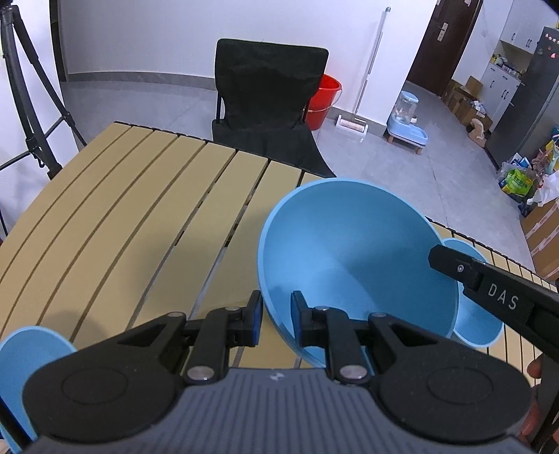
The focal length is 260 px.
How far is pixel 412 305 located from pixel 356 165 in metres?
1.235

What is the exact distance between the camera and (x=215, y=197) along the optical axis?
356 mm

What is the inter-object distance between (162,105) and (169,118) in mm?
218

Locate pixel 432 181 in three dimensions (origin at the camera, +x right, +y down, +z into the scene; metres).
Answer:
(0.943, -0.326, 1.390)

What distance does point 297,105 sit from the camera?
824 millimetres

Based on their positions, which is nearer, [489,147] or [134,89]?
[134,89]

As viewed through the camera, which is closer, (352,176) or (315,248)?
(315,248)

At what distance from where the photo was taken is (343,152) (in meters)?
1.364

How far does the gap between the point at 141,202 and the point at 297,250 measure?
0.247m

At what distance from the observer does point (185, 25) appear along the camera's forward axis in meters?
1.224

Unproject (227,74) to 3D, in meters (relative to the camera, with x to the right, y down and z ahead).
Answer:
(-0.155, -0.490, 0.680)

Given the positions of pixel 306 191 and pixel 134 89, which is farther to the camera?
pixel 134 89

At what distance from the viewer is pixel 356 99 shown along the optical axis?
140.8 cm

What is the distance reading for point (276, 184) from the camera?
39.2 centimetres

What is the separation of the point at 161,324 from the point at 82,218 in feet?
1.067

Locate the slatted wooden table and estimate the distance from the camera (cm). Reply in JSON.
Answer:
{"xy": [139, 217], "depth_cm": 31.5}

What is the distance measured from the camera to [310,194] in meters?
0.196

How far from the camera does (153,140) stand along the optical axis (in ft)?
1.362

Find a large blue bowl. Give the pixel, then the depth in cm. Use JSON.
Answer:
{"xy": [356, 258], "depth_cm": 22.7}
